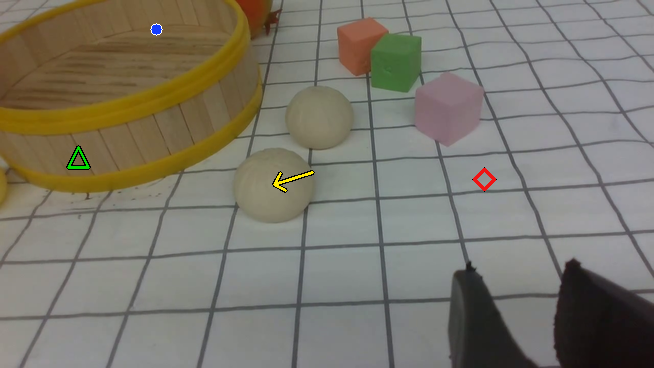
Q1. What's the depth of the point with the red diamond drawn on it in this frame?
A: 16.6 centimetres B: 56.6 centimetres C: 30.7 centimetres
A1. C: 30.7 centimetres

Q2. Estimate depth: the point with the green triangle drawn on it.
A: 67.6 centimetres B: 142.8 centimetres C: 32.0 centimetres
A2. C: 32.0 centimetres

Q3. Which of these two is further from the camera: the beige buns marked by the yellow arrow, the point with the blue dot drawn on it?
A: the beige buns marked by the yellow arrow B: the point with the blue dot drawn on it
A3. B: the point with the blue dot drawn on it

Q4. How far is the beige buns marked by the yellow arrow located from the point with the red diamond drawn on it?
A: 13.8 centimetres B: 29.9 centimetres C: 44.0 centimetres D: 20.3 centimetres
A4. A: 13.8 centimetres

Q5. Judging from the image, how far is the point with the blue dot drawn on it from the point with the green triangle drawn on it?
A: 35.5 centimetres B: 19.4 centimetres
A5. B: 19.4 centimetres

